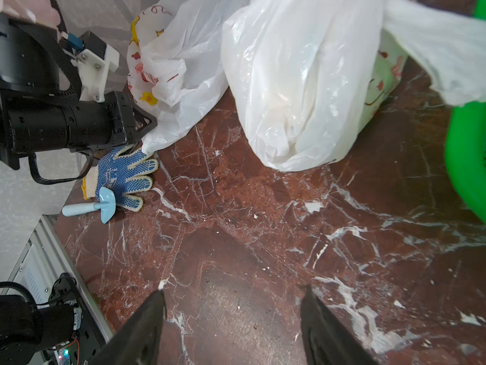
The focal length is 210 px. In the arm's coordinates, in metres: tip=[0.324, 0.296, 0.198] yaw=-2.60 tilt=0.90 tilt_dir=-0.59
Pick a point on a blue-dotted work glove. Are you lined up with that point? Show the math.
Blue-dotted work glove: pixel (120, 171)
Spot straight below the gripper: (302, 273)
Gap right in the image ≈ -0.361 m
Gap up in the image ≈ 0.179 m
Image right, in the arm's axes = (cos(yaw), sin(yaw)) = (cos(-2.60), sin(-2.60)) = (-0.857, -0.516)
Image up, in the arm's axes = (-sin(yaw), cos(yaw)) = (0.516, -0.857)
Move = gap right × image right + gap up × image up = -0.361 × (-0.857, -0.516) + 0.179 × (0.516, -0.857) = (0.402, 0.033) m
Target = tip + move = (0.324, 0.296) + (0.402, 0.033) = (0.726, 0.329) m
Length of the move = √(0.402² + 0.033²) = 0.403 m
Lined up (within 0.02 m)? 0.403 ≥ 0.02, so no
